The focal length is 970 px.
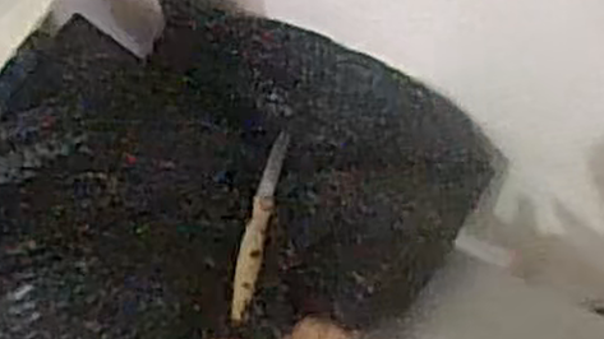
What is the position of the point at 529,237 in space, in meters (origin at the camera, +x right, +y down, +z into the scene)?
(0.183, 0.054, 0.788)

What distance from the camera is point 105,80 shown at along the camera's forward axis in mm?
757

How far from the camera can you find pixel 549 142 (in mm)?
658

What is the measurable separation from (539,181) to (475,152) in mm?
50

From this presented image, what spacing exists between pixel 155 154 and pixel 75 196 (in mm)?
67

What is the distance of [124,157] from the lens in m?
0.742

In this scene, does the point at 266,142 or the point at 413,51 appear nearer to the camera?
the point at 413,51

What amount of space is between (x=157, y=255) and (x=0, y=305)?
118 mm

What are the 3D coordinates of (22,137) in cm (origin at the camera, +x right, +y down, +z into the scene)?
(-21.8, -2.5, 75.4)

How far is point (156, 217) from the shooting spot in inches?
28.68

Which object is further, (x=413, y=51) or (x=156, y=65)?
(x=156, y=65)

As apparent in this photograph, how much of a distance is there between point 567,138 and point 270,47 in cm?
23.3

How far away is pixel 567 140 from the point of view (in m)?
0.648

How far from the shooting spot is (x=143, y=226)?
2.382ft

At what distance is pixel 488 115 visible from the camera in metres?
0.663

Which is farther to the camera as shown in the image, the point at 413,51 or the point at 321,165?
the point at 321,165

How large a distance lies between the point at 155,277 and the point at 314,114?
169mm

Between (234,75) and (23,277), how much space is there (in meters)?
0.216

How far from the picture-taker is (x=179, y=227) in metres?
0.727

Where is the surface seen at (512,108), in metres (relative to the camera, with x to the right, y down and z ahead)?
(0.141, -0.041, 0.648)

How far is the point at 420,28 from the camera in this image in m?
0.632
